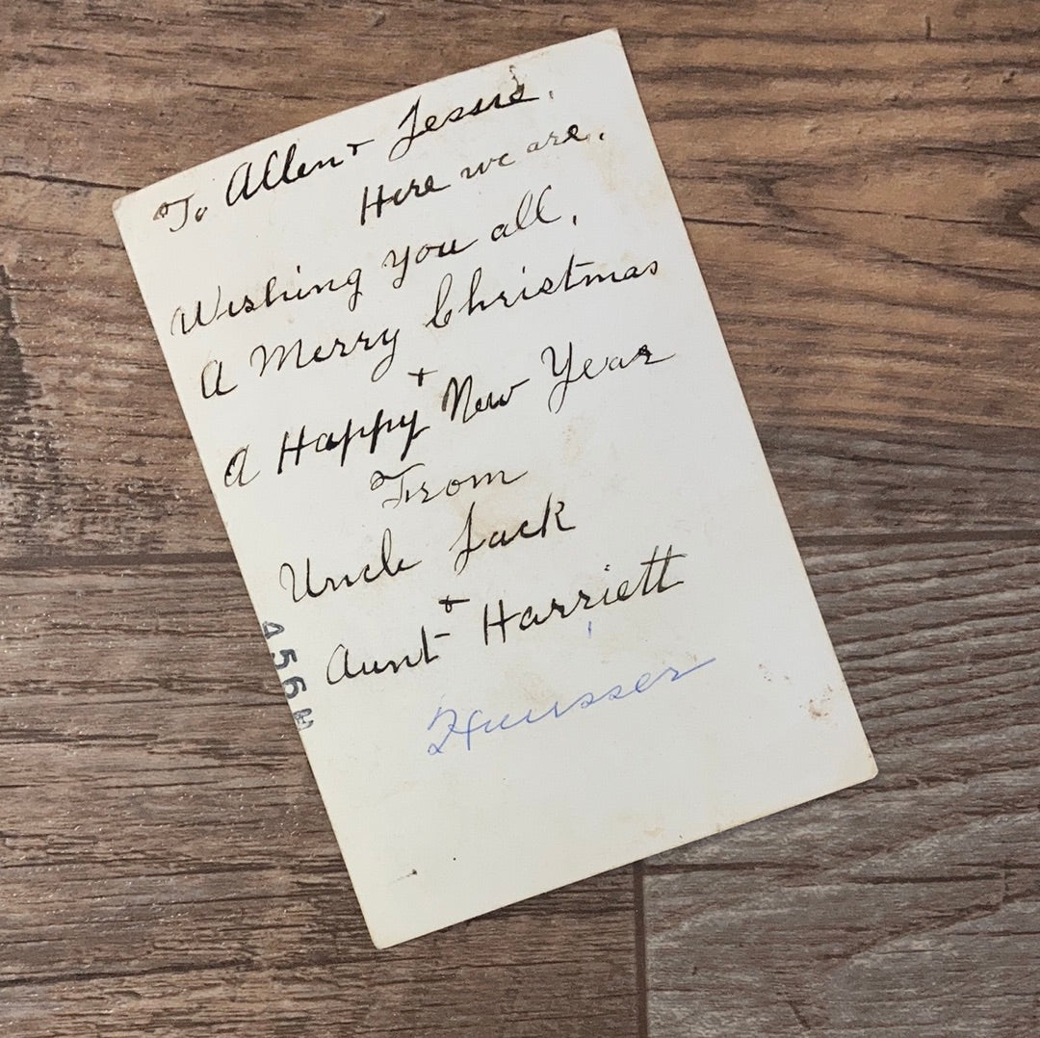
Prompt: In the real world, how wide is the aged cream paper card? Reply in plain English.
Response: A grasp on the aged cream paper card requires a jaw opening of about 3.0 in.

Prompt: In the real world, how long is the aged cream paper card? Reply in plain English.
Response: Tip to tip, the aged cream paper card measures about 4.6 in.

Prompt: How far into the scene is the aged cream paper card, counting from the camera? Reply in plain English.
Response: From the lens, the aged cream paper card is about 9.7 in away.

